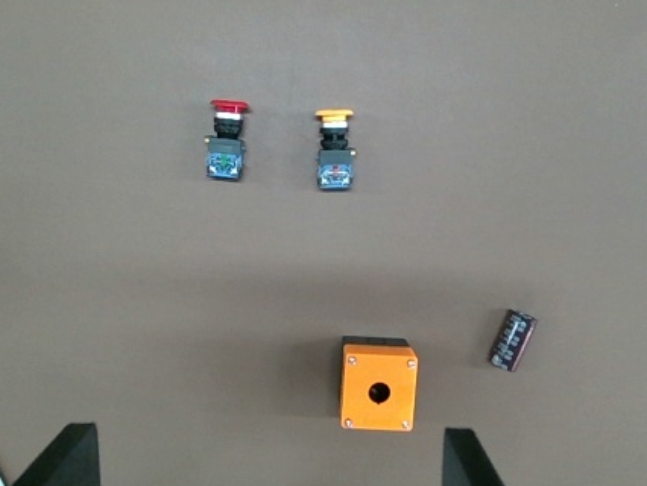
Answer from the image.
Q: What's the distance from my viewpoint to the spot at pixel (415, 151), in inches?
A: approx. 24.4 inches
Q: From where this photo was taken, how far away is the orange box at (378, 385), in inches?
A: approx. 23.8 inches
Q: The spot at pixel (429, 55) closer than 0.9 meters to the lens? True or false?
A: true
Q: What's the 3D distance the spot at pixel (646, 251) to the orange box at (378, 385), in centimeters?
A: approx. 32.7 centimeters
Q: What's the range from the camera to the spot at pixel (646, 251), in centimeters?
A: approx. 64.2 centimeters
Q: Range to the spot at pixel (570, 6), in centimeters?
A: approx. 60.3 centimeters
